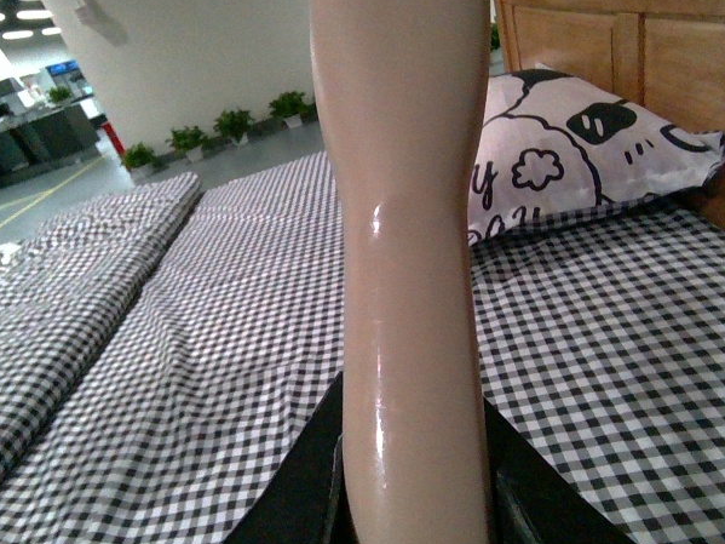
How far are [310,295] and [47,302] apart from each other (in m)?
0.568

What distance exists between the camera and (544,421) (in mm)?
475

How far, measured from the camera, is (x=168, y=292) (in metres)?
1.013

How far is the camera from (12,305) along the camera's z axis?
989mm

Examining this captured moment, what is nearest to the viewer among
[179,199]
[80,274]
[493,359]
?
[493,359]

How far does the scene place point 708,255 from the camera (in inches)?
23.72

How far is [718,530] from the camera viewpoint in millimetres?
75

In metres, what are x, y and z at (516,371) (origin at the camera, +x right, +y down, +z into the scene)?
(0.173, 0.112, 0.540)

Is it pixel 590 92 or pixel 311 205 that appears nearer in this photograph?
pixel 590 92

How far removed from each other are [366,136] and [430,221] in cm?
2.2

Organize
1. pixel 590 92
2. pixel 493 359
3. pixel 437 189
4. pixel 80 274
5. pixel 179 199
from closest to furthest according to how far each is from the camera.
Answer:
pixel 437 189 < pixel 493 359 < pixel 590 92 < pixel 80 274 < pixel 179 199

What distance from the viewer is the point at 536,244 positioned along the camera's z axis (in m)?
0.740

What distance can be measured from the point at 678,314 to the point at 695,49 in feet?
1.150

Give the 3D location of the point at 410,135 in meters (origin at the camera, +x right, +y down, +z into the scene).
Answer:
(0.009, -0.026, 0.092)

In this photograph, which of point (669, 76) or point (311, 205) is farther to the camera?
point (311, 205)

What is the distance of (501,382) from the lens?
533mm

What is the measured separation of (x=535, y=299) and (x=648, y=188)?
227 millimetres

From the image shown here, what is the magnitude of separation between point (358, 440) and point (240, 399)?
62.1 centimetres

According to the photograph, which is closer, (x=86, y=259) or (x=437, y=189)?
(x=437, y=189)

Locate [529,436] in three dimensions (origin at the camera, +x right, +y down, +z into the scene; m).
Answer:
(0.163, 0.161, 0.468)

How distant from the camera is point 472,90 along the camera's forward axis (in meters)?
0.098

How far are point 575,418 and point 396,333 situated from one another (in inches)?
18.09

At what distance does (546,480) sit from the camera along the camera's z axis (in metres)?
0.070
